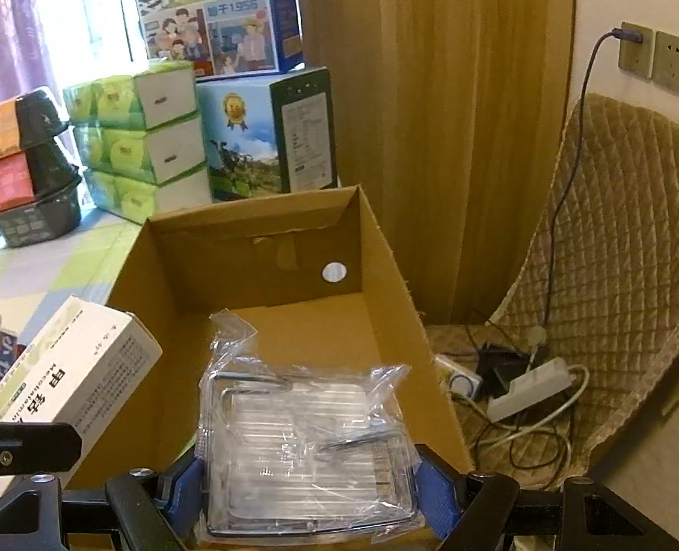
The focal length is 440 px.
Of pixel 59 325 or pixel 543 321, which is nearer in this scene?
pixel 59 325

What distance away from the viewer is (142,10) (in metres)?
0.550

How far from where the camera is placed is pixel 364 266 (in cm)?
46.5

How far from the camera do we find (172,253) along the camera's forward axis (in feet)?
1.414

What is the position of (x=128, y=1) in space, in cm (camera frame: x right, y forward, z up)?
(-76.5, 135.5, 108.9)

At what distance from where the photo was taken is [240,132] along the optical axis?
606 millimetres

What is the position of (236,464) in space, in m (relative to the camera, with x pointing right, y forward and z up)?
(-0.029, 0.114, -0.052)

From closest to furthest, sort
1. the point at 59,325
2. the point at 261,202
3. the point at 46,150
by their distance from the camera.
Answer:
the point at 59,325 < the point at 261,202 < the point at 46,150

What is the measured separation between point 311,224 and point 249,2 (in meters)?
0.349

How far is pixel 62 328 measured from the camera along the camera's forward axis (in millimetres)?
182

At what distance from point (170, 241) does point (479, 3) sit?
2.088 feet

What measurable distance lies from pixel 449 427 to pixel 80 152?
752 millimetres

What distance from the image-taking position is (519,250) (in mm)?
956

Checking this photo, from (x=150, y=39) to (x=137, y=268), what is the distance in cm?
43.4

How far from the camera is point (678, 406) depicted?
52.4 centimetres

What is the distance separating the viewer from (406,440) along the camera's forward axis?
12.6cm

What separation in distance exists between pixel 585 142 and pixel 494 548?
74.6 cm

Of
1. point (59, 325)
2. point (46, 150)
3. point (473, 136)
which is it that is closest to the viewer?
point (59, 325)

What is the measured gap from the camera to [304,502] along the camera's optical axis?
0.110 metres

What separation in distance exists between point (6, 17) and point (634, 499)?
7.198 feet

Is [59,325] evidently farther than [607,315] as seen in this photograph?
No

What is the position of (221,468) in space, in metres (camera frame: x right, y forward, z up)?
(-0.032, 0.112, -0.052)
